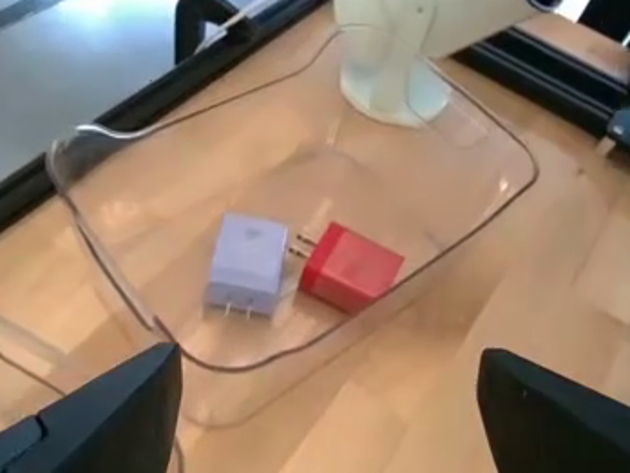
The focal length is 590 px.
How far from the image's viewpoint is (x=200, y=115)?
1.594ft

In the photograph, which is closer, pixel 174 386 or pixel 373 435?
pixel 174 386

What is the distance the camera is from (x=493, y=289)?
0.438 meters

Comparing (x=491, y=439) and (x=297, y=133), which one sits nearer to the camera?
(x=491, y=439)

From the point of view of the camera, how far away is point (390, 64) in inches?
18.98

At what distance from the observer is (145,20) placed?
1.973 meters

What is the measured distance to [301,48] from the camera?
56.3cm

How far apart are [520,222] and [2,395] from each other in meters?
0.395

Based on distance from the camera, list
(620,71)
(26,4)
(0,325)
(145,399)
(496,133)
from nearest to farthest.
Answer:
(145,399) → (0,325) → (496,133) → (620,71) → (26,4)

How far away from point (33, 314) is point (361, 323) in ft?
0.691

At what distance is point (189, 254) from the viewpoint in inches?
15.73

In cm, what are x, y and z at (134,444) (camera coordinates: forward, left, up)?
(8.0, 2.6, -3.0)

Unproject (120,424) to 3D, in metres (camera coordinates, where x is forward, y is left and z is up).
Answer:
(0.074, 0.026, -0.025)

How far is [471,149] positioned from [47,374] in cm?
38.6

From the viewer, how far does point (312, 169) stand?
0.475 m

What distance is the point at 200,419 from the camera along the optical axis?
332mm
